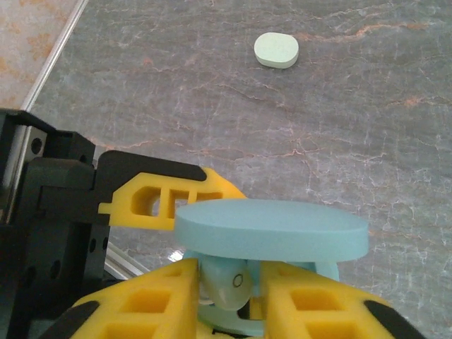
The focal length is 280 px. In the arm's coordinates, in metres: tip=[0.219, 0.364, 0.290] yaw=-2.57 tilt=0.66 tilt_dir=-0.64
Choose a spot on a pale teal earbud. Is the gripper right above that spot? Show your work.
Pale teal earbud: at (226, 288)
Going straight down, the gripper lands at: (229, 271)
Error right in the picture ≈ 0.001 m
Error up in the picture ≈ -0.004 m
Picture right, in the arm's axes = (cos(yaw), sin(yaw)) = (cos(-2.57), sin(-2.57)) = (-0.841, -0.541)
Picture up, in the arm's axes = (-sin(yaw), cos(yaw)) = (0.541, -0.841)
Move = error right × picture right + error up × picture up = 0.001 × (-0.841, -0.541) + (-0.004) × (0.541, -0.841) = (-0.003, 0.003) m
Target = tip + move = (0.219, 0.364) + (-0.003, 0.003) = (0.216, 0.367) m
Length of the move = √((-0.003)² + 0.003²) = 0.004 m
Lined up (within 0.02 m)? 0.004 < 0.02, so yes
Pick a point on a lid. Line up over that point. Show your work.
Lid: at (272, 229)
Going straight down, the gripper lands at: (229, 271)
Error right in the picture ≈ 0.017 m
Error up in the picture ≈ 0.015 m
Picture right, in the arm's axes = (cos(yaw), sin(yaw)) = (cos(-2.57), sin(-2.57)) = (-0.841, -0.541)
Picture up, in the arm's axes = (-sin(yaw), cos(yaw)) = (0.541, -0.841)
Move = error right × picture right + error up × picture up = 0.017 × (-0.841, -0.541) + 0.015 × (0.541, -0.841) = (-0.006, -0.022) m
Target = tip + move = (0.219, 0.364) + (-0.006, -0.022) = (0.213, 0.342) m
Length of the move = √((-0.006)² + (-0.022)²) = 0.023 m
Lined up already (within 0.02 m)? 0.023 ≥ 0.02, so no
